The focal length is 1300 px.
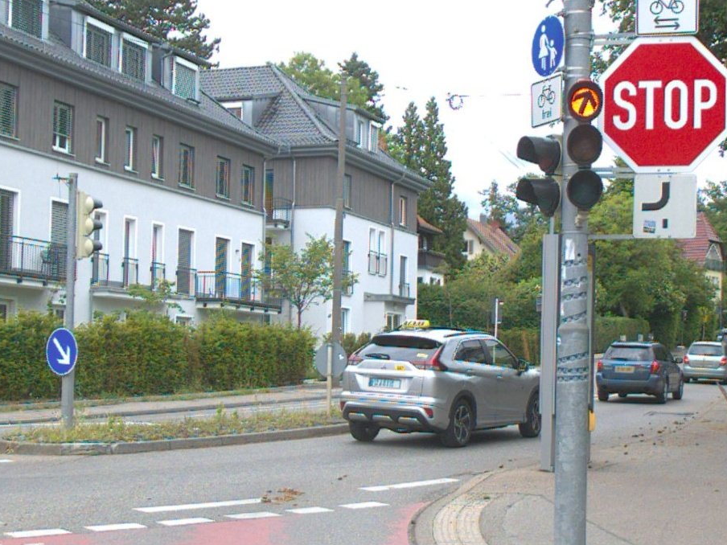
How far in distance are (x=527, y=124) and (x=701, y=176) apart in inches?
50.5

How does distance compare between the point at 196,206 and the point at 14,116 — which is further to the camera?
the point at 196,206

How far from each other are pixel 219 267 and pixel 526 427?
103 feet

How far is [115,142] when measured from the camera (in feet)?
144

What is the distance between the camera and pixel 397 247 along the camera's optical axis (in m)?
67.4

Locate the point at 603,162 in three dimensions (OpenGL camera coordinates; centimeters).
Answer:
(165, 72, -898)

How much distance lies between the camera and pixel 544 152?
9132mm

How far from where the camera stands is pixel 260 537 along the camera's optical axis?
1026 cm

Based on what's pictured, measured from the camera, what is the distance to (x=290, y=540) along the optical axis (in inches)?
395

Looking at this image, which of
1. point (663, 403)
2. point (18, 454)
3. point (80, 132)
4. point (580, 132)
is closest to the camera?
point (580, 132)

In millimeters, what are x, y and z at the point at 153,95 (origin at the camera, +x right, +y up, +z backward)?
(-7465, 5986, -46402)

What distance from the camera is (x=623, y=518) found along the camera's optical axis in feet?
37.0

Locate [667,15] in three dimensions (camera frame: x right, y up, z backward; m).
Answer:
(2.08, 1.67, -9.00)

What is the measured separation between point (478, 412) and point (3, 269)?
75.9ft

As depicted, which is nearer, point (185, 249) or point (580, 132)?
point (580, 132)

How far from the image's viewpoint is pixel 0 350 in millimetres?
29634

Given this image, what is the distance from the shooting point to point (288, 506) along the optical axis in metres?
12.1

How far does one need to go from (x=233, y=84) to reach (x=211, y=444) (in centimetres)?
5043

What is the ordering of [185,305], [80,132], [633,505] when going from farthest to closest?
[185,305] → [80,132] → [633,505]

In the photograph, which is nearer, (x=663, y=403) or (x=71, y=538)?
(x=71, y=538)

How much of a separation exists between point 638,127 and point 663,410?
21.7 metres

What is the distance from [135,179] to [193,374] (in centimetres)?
1189

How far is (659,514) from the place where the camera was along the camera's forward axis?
1152 centimetres
